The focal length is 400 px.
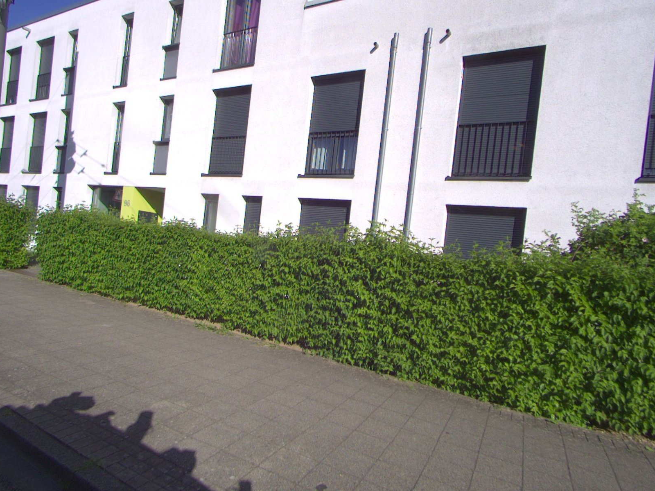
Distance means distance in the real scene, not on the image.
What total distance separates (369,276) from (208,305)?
285 centimetres

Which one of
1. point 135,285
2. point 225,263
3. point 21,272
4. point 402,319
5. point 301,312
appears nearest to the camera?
point 402,319

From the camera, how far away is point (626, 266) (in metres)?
3.79

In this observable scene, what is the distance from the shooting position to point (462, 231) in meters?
8.12

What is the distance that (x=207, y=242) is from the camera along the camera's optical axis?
6341 millimetres

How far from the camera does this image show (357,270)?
509cm

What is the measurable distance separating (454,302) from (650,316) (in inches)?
65.8

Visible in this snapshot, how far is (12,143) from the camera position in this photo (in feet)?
54.5

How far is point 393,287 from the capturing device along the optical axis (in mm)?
4832

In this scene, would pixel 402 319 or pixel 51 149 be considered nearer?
pixel 402 319

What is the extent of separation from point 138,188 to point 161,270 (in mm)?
7170

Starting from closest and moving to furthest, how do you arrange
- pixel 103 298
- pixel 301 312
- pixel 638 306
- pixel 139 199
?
pixel 638 306 → pixel 301 312 → pixel 103 298 → pixel 139 199

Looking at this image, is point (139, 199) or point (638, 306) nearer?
point (638, 306)

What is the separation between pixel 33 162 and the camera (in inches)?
634

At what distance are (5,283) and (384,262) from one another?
25.5ft

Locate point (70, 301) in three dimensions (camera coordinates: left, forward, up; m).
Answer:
(4.52, 6.89, -0.95)

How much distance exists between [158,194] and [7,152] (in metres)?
9.24

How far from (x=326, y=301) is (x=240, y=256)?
1.61m

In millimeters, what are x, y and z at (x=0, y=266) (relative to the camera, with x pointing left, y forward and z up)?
(8282, 9891, -503)

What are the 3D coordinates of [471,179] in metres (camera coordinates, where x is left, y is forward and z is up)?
(-2.76, 7.88, 1.22)

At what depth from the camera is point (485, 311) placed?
4.32 meters

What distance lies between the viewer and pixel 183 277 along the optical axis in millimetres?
6585

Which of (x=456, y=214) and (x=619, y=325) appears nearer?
(x=619, y=325)
